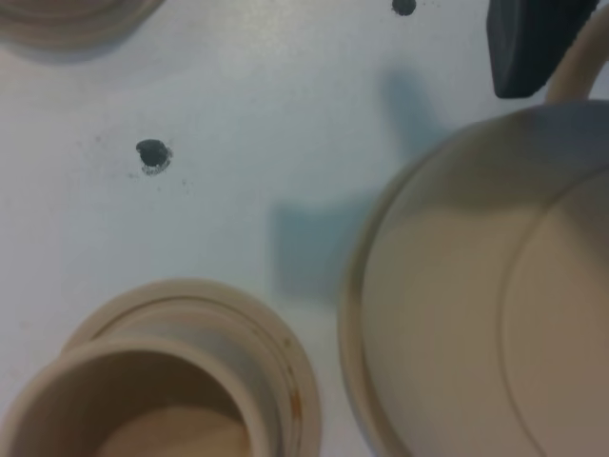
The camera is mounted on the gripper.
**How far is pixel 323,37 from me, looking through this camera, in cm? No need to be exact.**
The camera is 17 centimeters from pixel 323,37.

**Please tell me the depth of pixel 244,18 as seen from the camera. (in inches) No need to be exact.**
About 7 inches from the camera.

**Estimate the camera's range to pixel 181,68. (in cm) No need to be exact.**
The camera is 17 centimeters from pixel 181,68.

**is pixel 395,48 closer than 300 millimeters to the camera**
Yes.

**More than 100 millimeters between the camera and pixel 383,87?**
Yes.

